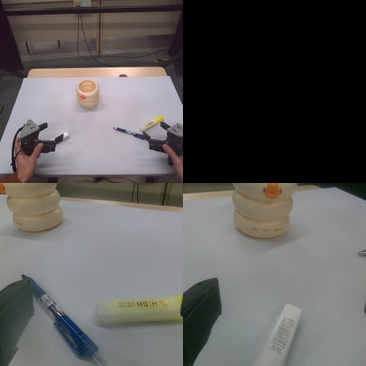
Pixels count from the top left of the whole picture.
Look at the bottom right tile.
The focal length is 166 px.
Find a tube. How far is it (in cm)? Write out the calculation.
Location: (280, 335)
Opposite edges: (271, 334), (290, 344)
Apparent size = √((290 − 271)² + (344 − 334)²) = 21 px
Real size ≈ 2.0 cm
Distance = focal length × real size / apparent size = 166 × 2.0 / 21 = 15.8 cm
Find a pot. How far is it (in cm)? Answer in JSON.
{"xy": [263, 215], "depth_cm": 25.2}
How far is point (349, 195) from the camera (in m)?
0.57
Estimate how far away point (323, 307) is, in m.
0.20
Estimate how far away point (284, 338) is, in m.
0.16
